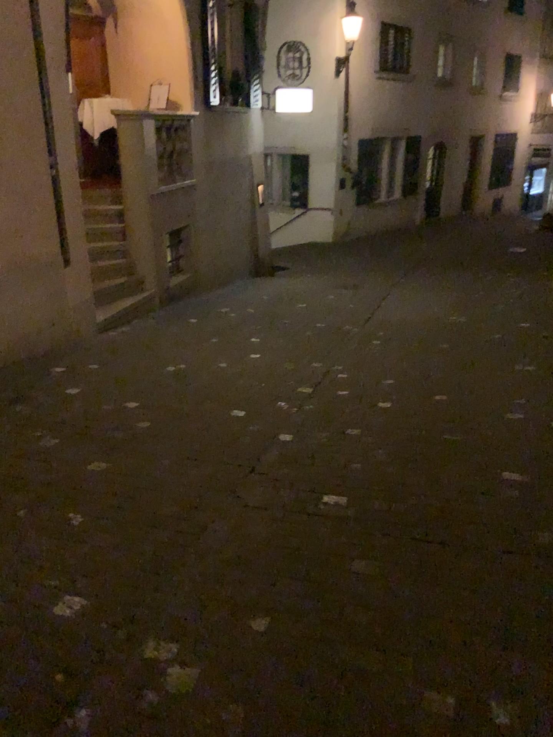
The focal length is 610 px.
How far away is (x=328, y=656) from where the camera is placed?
1.92 metres

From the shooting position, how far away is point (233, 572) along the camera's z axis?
2.39 metres

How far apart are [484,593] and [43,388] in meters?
3.31

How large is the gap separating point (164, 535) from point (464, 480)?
5.20 ft

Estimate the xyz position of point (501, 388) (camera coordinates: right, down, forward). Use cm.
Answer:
(174, 22, 474)

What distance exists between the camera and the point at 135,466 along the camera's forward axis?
329cm

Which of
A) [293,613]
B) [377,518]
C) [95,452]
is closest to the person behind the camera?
[293,613]

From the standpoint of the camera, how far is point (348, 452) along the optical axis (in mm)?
3609

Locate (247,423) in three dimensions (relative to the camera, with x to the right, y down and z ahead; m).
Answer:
(-0.18, 0.41, 4.03)

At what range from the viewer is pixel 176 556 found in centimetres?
250

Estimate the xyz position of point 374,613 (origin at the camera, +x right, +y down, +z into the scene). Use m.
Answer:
(0.35, 0.88, 2.14)

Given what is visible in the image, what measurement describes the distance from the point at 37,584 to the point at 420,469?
202cm

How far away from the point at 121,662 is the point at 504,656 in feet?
3.93

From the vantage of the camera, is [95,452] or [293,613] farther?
[95,452]

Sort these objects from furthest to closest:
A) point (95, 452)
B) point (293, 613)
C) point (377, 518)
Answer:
point (95, 452) > point (377, 518) > point (293, 613)

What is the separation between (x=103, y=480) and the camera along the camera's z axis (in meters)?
3.10

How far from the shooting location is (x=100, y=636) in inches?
79.4

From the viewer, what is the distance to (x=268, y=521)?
2.81 meters

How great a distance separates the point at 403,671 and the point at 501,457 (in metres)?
1.93

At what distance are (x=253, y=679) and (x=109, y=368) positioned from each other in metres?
3.50

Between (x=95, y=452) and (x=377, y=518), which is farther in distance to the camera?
(x=95, y=452)

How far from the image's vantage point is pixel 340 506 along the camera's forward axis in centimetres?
295
